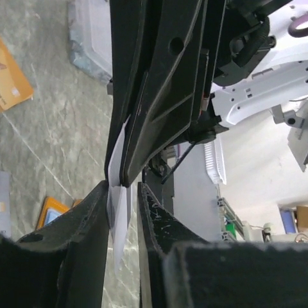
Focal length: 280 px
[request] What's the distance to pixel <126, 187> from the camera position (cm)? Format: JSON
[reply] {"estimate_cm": 15.6}
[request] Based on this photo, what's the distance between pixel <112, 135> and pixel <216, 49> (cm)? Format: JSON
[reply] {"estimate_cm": 9.3}
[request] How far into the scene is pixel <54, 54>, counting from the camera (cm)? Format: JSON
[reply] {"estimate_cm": 36.8}
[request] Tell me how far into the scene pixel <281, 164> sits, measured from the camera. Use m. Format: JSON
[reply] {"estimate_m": 1.761}
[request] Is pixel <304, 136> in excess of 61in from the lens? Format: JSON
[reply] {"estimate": false}
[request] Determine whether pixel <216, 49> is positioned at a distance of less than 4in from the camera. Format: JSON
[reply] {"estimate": false}
